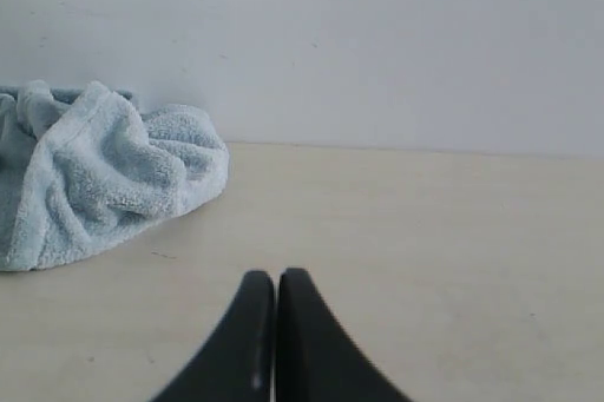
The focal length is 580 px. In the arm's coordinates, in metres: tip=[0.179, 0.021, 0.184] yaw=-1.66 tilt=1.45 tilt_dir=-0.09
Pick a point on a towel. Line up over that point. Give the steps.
Towel: pixel (60, 175)
Spot straight below the gripper: below the image
Gap right in the image ≈ -0.170 m
Gap up in the image ≈ 0.315 m
Image right, in the arm's axes = (cos(yaw), sin(yaw)) = (cos(-1.66), sin(-1.66)) = (-0.089, -0.996)
Image up, in the arm's axes = (-sin(yaw), cos(yaw)) = (0.996, -0.089)
Move = gap right · image right + gap up · image up = -0.170 · (-0.089, -0.996) + 0.315 · (0.996, -0.089) = (0.329, 0.141) m
New position = tip + move = (0.179, 0.021) + (0.329, 0.141) = (0.508, 0.162) m
Distance to move = √(0.329² + 0.141²) = 0.358 m
Lined up to begin with (within 0.02 m)? 0.358 ≥ 0.02, so no
